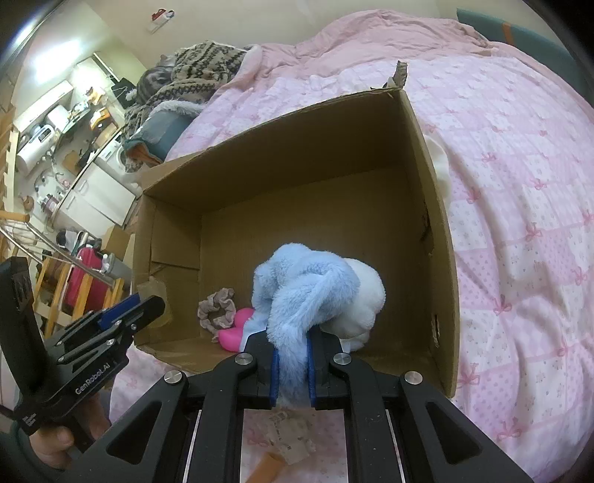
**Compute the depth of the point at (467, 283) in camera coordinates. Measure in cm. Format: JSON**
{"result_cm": 17.9}

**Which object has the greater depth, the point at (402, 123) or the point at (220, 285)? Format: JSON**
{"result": "point at (220, 285)"}

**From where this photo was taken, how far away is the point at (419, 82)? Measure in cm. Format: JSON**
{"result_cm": 35.6}

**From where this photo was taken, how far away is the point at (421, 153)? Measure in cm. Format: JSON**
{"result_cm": 10.3}

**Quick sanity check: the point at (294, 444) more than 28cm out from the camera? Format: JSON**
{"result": false}

